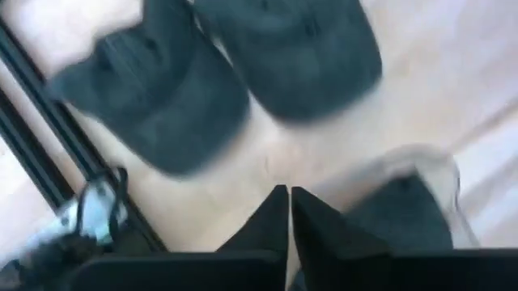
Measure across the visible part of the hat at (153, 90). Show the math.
True span ≈ 16.0 cm
Opposite edges: (108, 36), (209, 157)
Apparent span = √((209 − 108)² + (157 − 36)²) = 158 px
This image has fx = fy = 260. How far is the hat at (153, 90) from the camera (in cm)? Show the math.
Distance = focal length × true span / apparent span = 260 × 16.0 / 158 = 26.3 cm
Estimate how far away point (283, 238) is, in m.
0.065
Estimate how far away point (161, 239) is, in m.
0.292
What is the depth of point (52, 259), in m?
0.164
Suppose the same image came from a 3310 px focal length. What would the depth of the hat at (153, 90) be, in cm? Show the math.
Distance = focal length × true span / apparent span = 3310 × 16.0 / 158 = 335.2 cm
